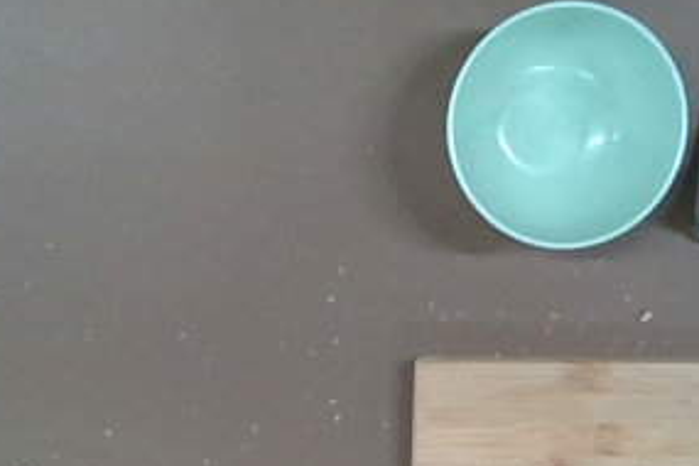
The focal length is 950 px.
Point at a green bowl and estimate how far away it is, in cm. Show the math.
Location: (570, 123)
Edge pixels: (567, 1), (567, 248)
Size in pixels = 248 - 1 = 247 px
Actual size ~ 12.2 cm
Distance from the camera = focal length * actual size / size in pixels = 950 * 12.2 / 247 = 46.9 cm
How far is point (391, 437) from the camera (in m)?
0.547
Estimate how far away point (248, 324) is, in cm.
53.3
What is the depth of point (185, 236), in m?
0.523
